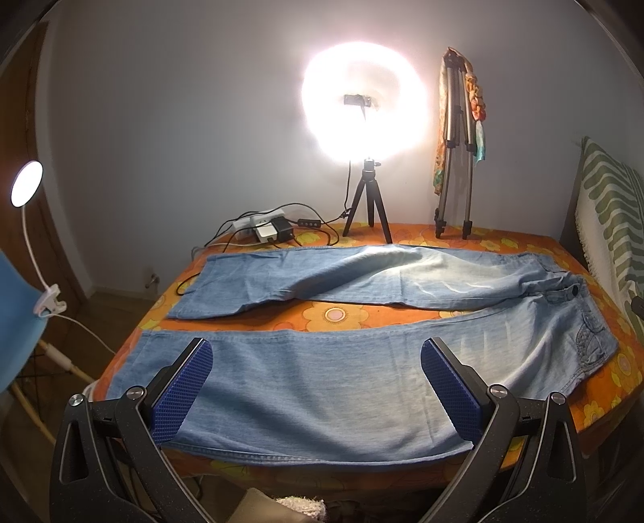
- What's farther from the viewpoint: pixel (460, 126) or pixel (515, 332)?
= pixel (460, 126)
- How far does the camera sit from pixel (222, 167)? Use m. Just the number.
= 0.66
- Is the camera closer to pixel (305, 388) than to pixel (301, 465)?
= No
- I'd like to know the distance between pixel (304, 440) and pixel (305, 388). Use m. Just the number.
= 0.07
